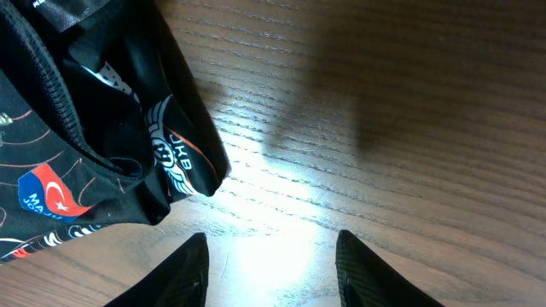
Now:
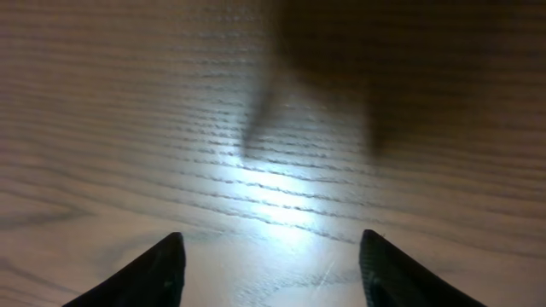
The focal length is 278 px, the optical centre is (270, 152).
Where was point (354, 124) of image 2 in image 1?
[444, 138]
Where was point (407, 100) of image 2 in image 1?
[505, 121]
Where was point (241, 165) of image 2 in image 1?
[314, 165]
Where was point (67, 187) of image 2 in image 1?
hidden
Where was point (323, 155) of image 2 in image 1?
[403, 166]
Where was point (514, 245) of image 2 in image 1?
out of view
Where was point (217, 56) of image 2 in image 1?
[317, 51]
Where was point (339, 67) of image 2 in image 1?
[443, 80]
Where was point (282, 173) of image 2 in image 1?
[356, 179]
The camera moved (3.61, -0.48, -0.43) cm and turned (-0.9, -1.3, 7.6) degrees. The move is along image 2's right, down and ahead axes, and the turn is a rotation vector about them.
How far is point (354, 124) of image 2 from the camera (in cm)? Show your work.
Match in image 1: (444, 138)
Lens distortion: small
With the camera's turn undone = (444, 138) rotated by (0.9, 1.3, -7.6) degrees = (449, 110)
Parallax in x = 449 - 354 = 95 px
Pixels from centre = 449 - 270 = 179 px
Depth = (focal length * move right - pixels from centre * move ahead) / parallax = (278 * 3.61 - 179 * (-0.43)) / 95 = (1003.58 - (-76.97)) / 95 = 1080.55 / 95 = 11.4 cm
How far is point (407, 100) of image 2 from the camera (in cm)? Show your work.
Match in image 1: (505, 121)
Lens distortion: small
With the camera's turn undone = (505, 121) rotated by (0.9, 1.3, -7.6) degrees = (510, 84)
Parallax in x = 510 - 407 = 103 px
Pixels from centre = 510 - 270 = 240 px
Depth = (focal length * move right - pixels from centre * move ahead) / parallax = (278 * 3.61 - 240 * (-0.43)) / 103 = (1003.58 - (-103.2)) / 103 = 1106.78 / 103 = 10.7 cm
